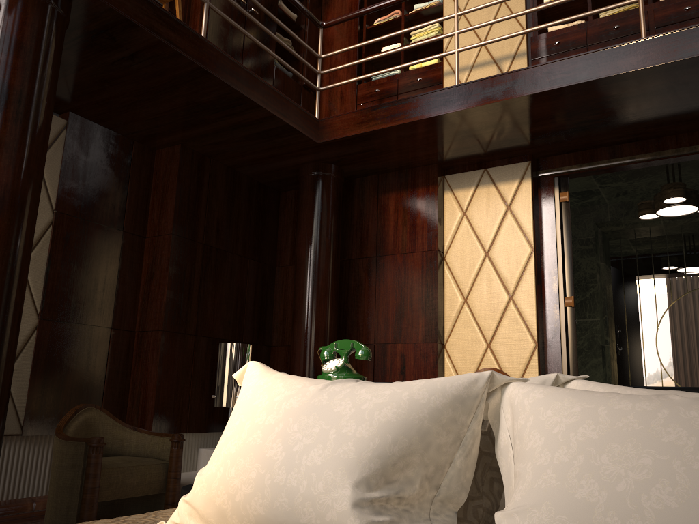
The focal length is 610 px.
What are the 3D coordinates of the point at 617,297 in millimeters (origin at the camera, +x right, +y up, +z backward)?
(2317, -304, -5236)

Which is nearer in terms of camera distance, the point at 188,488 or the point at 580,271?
the point at 188,488

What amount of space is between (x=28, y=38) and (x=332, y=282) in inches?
89.8

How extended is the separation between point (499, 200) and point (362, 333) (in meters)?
1.27

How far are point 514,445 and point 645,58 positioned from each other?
270 cm

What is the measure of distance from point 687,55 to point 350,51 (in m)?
2.74

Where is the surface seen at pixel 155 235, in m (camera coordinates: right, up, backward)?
(-1.25, 0.17, -3.89)

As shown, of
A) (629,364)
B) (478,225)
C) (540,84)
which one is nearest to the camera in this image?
(540,84)

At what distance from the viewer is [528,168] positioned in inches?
153

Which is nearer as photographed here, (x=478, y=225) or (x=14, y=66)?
(x=14, y=66)

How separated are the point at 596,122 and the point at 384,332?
1.84 meters

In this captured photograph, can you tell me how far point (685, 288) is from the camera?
16.3ft

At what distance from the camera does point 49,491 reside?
8.73ft

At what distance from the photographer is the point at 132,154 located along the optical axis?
390 centimetres

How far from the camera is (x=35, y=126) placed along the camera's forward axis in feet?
7.68

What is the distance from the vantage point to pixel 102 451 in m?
2.58

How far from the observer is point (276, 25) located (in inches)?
183

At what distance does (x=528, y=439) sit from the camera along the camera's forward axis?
2.52 ft

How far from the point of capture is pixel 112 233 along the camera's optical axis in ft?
12.2

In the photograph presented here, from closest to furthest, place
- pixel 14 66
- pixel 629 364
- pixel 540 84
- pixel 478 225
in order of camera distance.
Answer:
pixel 14 66 → pixel 540 84 → pixel 478 225 → pixel 629 364

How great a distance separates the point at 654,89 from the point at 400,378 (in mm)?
2214

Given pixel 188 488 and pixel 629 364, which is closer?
pixel 188 488

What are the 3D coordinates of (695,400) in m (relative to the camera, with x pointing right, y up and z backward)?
(0.40, -0.16, -0.71)
